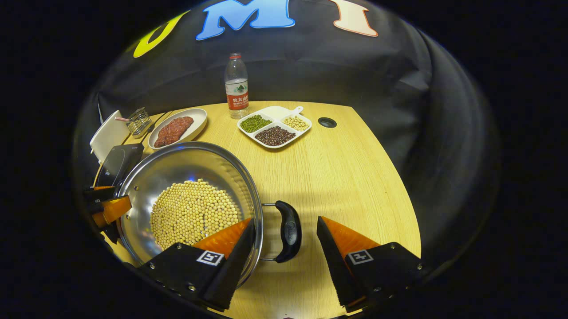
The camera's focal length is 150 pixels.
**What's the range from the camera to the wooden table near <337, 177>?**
approx. 25.3 centimeters

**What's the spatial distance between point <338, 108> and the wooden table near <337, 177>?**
approx. 34.7 centimeters

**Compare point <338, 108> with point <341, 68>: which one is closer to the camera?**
point <341, 68>

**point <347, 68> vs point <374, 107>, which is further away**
point <374, 107>

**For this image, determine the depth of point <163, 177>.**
approx. 19.7 centimeters

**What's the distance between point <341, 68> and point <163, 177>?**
approx. 59.5 centimeters

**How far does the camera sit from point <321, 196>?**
approx. 22.6 centimeters

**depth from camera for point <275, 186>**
approx. 23.8 centimeters

